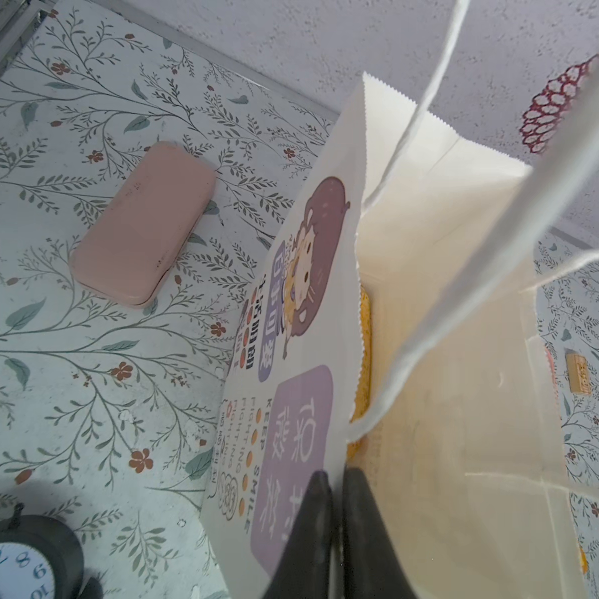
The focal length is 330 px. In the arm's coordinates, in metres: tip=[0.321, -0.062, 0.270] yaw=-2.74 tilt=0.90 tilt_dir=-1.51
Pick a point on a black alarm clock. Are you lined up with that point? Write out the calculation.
Black alarm clock: pixel (21, 560)
Going straight down, the gripper lands at: (228, 451)
Offset right in the picture ~ -0.131 m
Offset up in the picture ~ -0.060 m
Picture right, in the arm's axes = (cos(yaw), sin(yaw)) = (cos(-2.74), sin(-2.74)) = (-0.920, -0.391)
Picture up, in the arm's axes = (-sin(yaw), cos(yaw)) = (0.391, -0.920)
Move = offset right * picture right + offset up * picture up = -0.131 * (-0.920, -0.391) + (-0.060) * (0.391, -0.920) = (0.097, 0.106) m
Target = tip + move = (0.321, -0.062) + (0.097, 0.106) = (0.418, 0.044) m
Length of the move = sqrt(0.097**2 + 0.106**2) = 0.144 m
Lined up (within 0.02 m)? 0.144 >= 0.02, so no
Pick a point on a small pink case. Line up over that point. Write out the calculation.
Small pink case: pixel (124, 256)
Going straight down, the gripper lands at: (228, 451)
Offset right in the picture ~ -0.111 m
Offset up in the picture ~ 0.158 m
Picture right, in the arm's axes = (cos(yaw), sin(yaw)) = (cos(-2.74), sin(-2.74)) = (-0.920, -0.391)
Picture up, in the arm's axes = (-sin(yaw), cos(yaw)) = (0.391, -0.920)
Move = offset right * picture right + offset up * picture up = -0.111 * (-0.920, -0.391) + 0.158 * (0.391, -0.920) = (0.164, -0.102) m
Target = tip + move = (0.321, -0.062) + (0.164, -0.102) = (0.485, -0.164) m
Length of the move = sqrt(0.164**2 + (-0.102)**2) = 0.193 m
Already lined up (within 0.02 m)? 0.193 >= 0.02, so no
